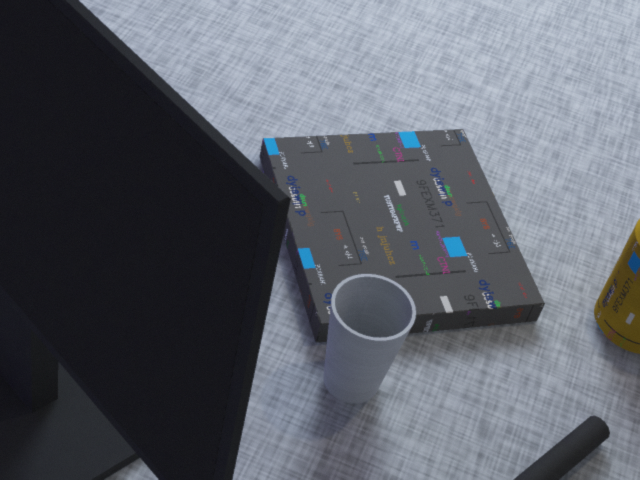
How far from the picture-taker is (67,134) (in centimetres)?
70.9

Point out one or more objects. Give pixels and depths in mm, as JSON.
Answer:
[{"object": "cup", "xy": [370, 316], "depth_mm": 1067}]

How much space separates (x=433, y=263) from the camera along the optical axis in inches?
45.96

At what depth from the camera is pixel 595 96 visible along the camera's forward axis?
1.437 metres

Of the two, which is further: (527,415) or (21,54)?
(527,415)

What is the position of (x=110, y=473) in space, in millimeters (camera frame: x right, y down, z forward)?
(-170, 189, 979)

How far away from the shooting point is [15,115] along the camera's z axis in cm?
75.4

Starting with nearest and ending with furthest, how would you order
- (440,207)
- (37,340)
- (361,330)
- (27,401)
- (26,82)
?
(26,82)
(37,340)
(27,401)
(361,330)
(440,207)

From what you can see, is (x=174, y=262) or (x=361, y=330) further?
(x=361, y=330)

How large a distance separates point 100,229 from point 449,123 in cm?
70.1

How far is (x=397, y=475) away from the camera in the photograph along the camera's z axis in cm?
102.9

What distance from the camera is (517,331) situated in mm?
1163

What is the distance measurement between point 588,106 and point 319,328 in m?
0.512

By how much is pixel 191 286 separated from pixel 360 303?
0.404 meters

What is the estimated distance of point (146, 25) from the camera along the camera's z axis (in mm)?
1390

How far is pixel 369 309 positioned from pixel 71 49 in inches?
18.48

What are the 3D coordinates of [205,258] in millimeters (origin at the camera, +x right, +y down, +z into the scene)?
(-61, 10, 643)

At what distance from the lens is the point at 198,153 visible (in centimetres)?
60.4
